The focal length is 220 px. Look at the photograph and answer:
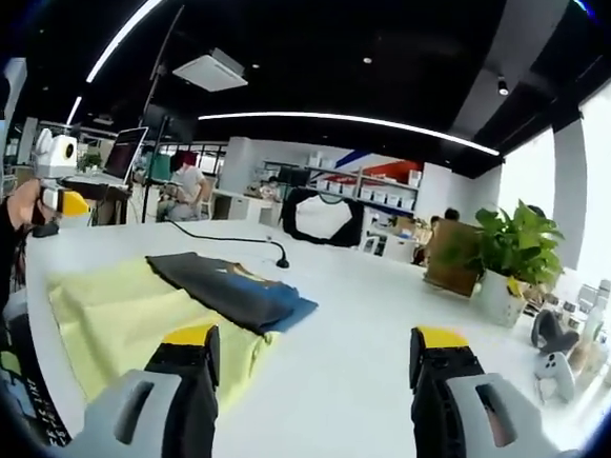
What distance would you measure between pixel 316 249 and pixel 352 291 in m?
0.42

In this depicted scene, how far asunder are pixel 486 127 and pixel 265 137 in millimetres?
5549

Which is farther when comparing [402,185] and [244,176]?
[244,176]

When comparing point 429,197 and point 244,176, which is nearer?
point 429,197

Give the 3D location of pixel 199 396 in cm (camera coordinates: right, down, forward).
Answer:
(-3.9, 6.0, 5.6)

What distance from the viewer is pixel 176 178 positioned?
2.27 meters

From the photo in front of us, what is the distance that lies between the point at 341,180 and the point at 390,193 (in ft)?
4.07

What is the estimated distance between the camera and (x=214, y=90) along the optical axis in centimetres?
305.4

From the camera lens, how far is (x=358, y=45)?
1998 millimetres

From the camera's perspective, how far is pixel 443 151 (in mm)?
4163

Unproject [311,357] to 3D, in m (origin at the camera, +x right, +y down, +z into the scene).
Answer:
(0.007, 0.168, 0.257)

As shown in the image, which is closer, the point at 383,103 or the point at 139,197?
the point at 139,197

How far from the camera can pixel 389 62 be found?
214.8 centimetres

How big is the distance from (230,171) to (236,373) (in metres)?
6.40

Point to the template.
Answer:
(119, 315)

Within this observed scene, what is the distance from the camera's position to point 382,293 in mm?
552

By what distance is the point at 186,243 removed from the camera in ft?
1.97

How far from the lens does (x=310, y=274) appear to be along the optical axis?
0.60 metres
